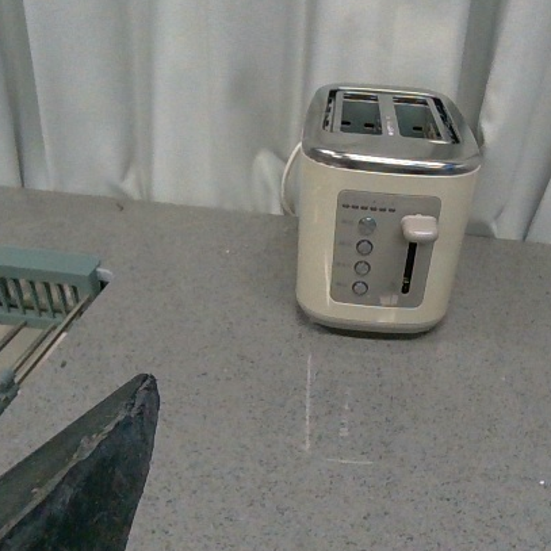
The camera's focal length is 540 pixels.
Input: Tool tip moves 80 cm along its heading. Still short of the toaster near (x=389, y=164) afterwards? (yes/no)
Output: No
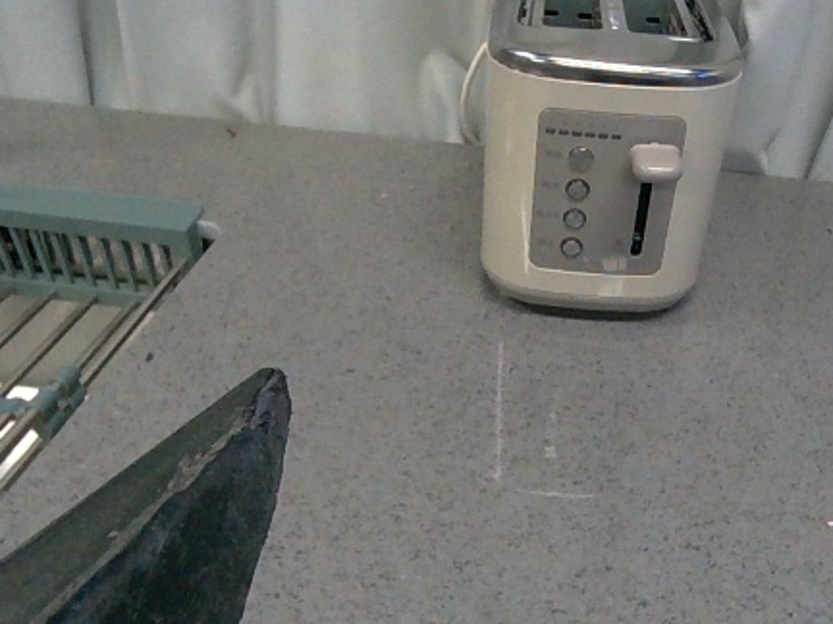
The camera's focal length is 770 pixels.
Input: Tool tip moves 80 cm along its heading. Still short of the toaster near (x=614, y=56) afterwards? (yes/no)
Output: No
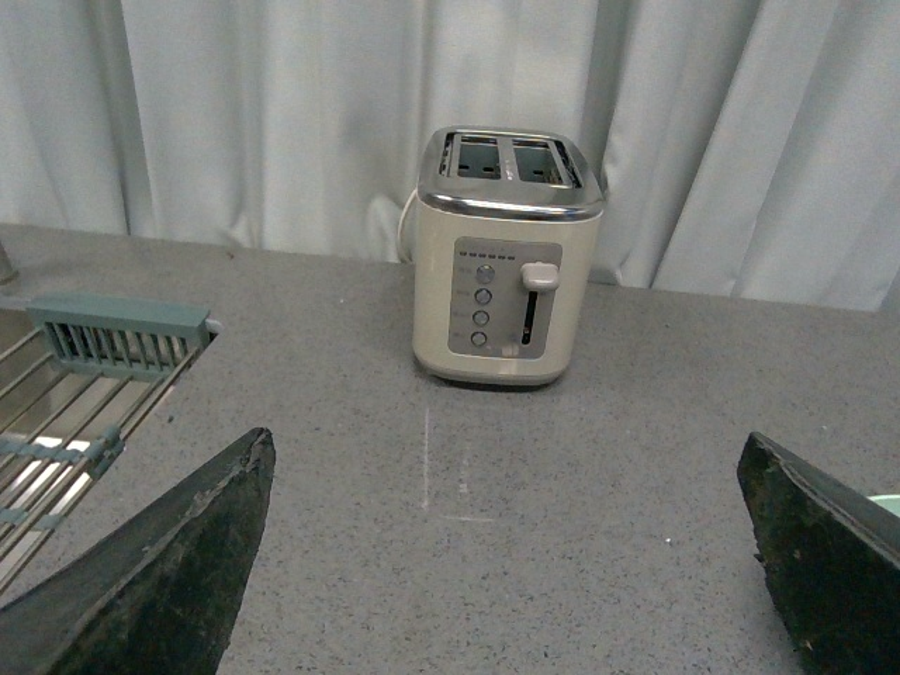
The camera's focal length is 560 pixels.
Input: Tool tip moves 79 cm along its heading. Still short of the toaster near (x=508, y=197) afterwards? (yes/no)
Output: No
